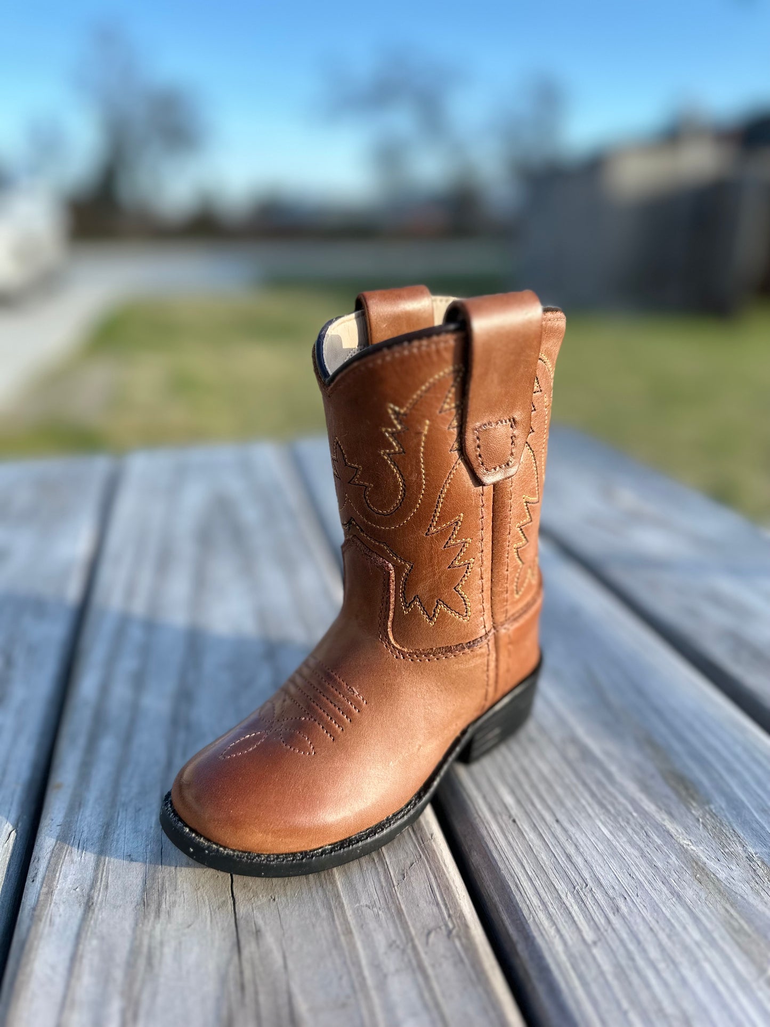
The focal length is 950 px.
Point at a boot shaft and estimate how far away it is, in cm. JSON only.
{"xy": [442, 456], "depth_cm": 31.3}
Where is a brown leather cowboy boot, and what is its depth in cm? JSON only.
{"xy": [404, 587], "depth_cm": 33.6}
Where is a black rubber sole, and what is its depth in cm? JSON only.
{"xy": [376, 833], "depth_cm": 32.4}
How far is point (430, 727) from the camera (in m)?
0.345
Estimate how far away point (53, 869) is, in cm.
31.7
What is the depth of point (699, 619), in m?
0.469
